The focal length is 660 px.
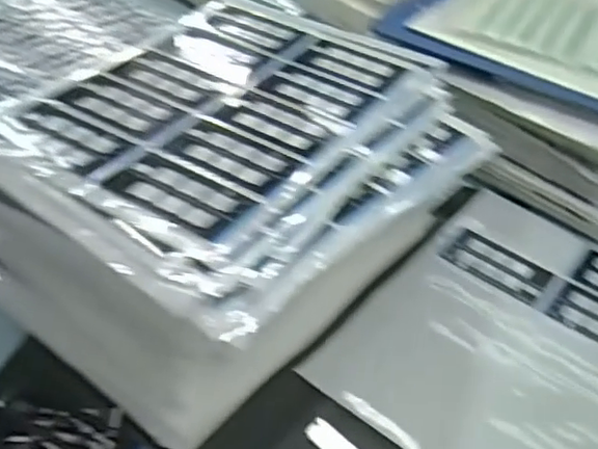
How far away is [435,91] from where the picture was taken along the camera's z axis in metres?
0.52

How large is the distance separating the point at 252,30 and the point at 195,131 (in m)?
0.15

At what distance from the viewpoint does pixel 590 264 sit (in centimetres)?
52.9

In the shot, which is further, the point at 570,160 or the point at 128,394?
the point at 570,160

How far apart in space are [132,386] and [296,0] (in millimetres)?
585

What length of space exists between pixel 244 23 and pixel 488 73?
21.7 cm

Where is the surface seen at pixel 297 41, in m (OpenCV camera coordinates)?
(0.000, -0.152, 0.560)

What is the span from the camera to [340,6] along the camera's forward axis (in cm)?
80.4

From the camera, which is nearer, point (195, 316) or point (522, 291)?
point (195, 316)

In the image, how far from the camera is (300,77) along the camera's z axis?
0.52m

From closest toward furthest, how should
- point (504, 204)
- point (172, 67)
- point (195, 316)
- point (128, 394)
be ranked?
point (195, 316)
point (128, 394)
point (172, 67)
point (504, 204)

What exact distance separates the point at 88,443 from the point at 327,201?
20.1 cm

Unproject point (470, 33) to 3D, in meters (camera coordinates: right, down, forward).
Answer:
(0.160, -0.176, 0.609)

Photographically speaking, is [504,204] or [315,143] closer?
[315,143]

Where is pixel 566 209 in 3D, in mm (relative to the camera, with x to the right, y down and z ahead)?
(227, -13, 541)

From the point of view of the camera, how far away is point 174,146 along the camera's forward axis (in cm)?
44.2

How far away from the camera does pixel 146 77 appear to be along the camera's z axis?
0.51 meters

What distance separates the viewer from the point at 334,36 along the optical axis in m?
0.57

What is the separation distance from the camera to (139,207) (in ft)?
1.29

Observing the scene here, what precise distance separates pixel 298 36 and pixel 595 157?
267 mm

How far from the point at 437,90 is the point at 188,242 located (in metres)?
0.25

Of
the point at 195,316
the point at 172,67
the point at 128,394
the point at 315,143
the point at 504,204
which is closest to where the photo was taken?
the point at 195,316

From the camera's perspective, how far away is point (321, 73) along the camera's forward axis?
1.718 ft
